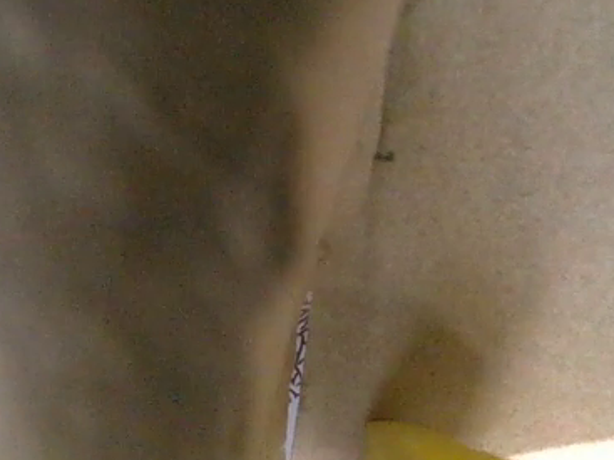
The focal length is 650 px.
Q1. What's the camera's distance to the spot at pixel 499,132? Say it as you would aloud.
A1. Four inches.

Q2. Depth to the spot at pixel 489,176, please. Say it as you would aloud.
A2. Four inches.

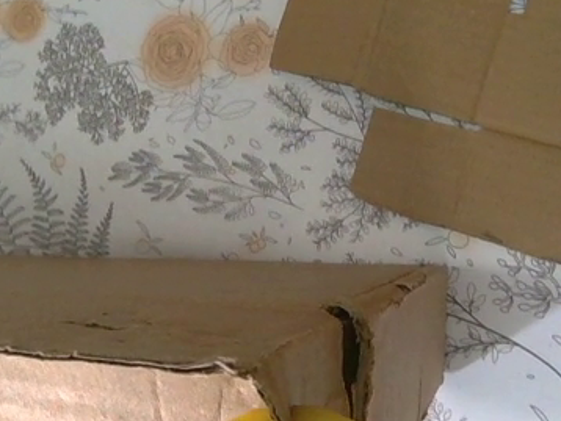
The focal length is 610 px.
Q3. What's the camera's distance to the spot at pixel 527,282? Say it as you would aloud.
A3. Ten inches.

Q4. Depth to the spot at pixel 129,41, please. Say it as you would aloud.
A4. Thirteen inches.

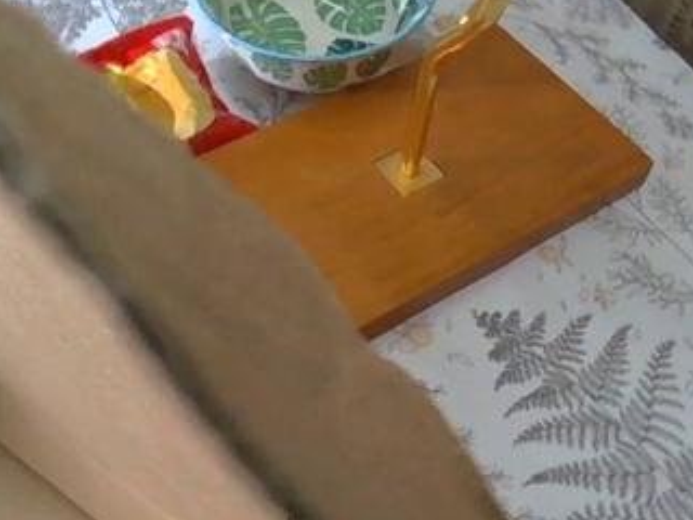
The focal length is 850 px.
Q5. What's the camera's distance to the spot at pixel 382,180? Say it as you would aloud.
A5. Sixteen inches.

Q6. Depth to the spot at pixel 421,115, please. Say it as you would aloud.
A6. Fifteen inches.

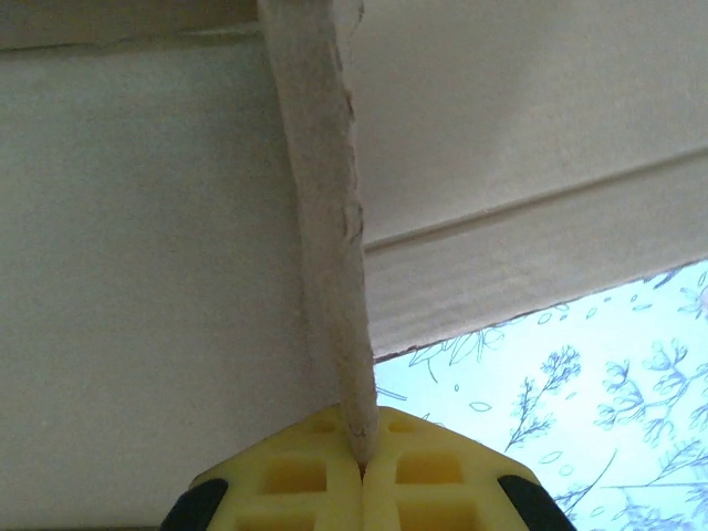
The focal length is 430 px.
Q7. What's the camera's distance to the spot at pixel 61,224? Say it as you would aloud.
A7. Five inches.

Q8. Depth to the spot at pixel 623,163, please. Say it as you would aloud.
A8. Seven inches.

